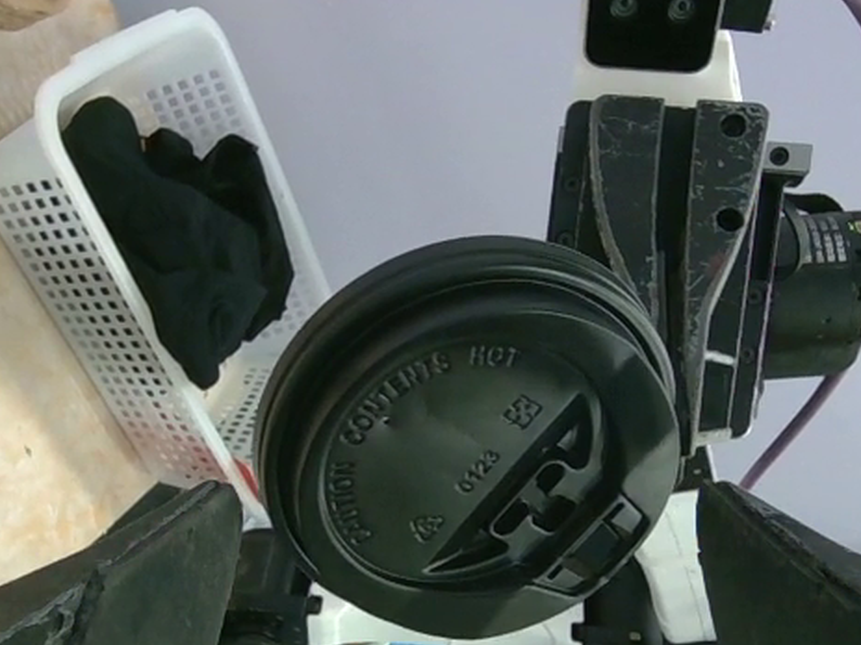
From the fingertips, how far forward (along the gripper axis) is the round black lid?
1.1 cm

